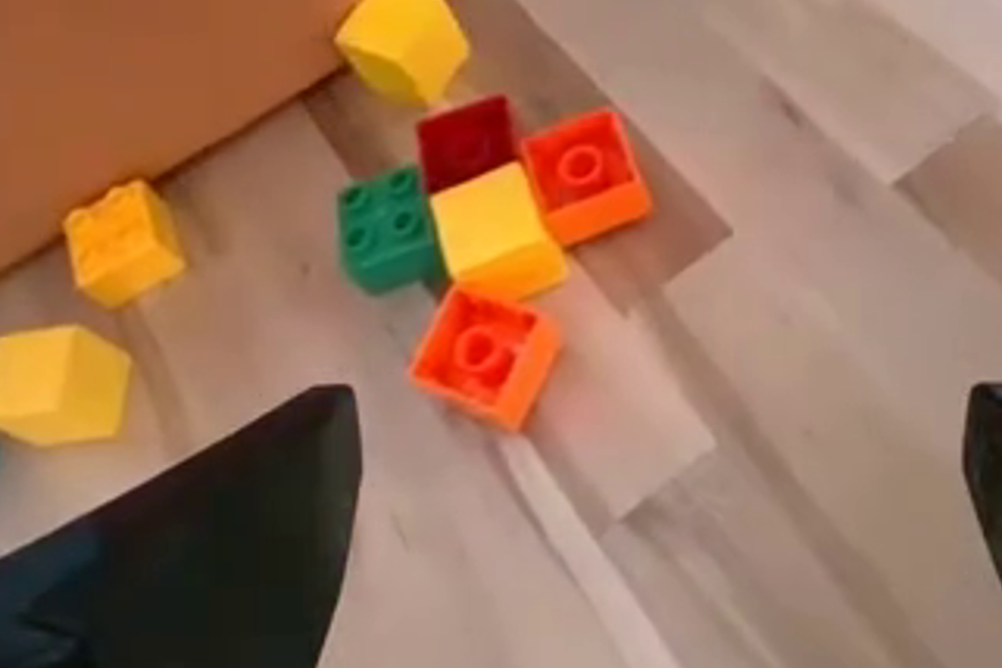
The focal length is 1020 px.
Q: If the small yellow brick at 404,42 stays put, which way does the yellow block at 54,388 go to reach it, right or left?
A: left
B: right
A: B
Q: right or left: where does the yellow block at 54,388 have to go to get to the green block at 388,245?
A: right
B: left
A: A
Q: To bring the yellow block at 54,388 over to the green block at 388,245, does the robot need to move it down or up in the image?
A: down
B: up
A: B
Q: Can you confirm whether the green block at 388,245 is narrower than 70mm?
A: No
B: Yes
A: B
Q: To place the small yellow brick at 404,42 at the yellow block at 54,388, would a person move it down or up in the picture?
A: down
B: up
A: A
